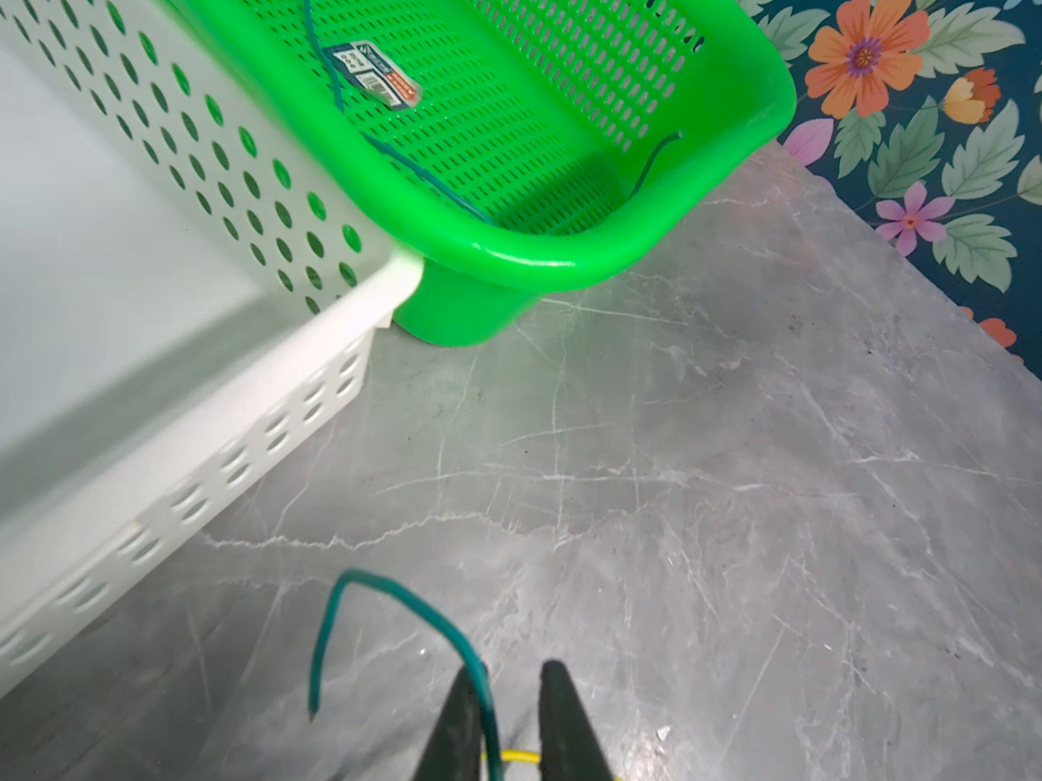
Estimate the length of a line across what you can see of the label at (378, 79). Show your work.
Physical size: about 5.8 cm
Opposite edges: (340, 44), (410, 108)
Size in the image = sqrt((410 - 340)^2 + (108 - 44)^2) = 95 px
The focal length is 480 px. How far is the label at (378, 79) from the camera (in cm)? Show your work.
Distance from the camera = focal length * physical size / size in the image = 480 * 5.8 / 95 = 29.3 cm
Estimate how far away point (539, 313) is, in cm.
26.1
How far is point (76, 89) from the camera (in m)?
0.201
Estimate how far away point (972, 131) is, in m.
0.416
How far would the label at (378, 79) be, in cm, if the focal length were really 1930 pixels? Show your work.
Distance from the camera = focal length * physical size / size in the image = 1930 * 5.8 / 95 = 117.8 cm
